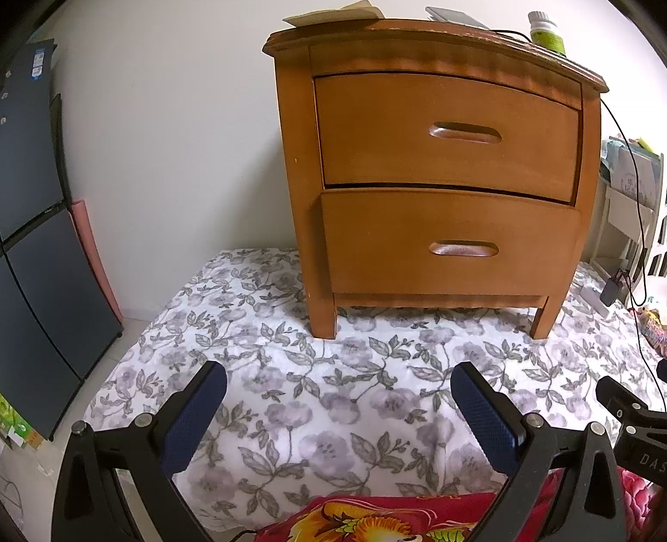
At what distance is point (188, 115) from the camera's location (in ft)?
2.733

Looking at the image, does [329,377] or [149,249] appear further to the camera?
[149,249]

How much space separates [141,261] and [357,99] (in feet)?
5.132

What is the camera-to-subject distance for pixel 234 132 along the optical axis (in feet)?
2.810

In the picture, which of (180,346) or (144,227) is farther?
(144,227)

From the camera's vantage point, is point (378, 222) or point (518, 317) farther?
point (518, 317)

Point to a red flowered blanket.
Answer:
[381,524]

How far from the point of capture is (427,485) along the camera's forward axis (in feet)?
0.747

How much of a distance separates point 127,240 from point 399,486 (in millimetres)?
1703

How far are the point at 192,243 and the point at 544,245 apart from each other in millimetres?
1322

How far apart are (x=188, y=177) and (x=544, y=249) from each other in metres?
1.224

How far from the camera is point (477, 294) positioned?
369 mm

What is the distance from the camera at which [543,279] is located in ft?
1.083

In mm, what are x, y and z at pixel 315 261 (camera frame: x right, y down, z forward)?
(-28, -15, 402)

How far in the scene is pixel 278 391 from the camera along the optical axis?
1.236 feet

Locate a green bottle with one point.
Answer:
[547,30]

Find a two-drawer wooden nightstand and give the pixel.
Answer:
(441, 180)

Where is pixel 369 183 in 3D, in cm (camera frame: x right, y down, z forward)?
(4.7, -11.6, 33.4)

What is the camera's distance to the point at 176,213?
3.573ft

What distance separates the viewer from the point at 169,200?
1.056m
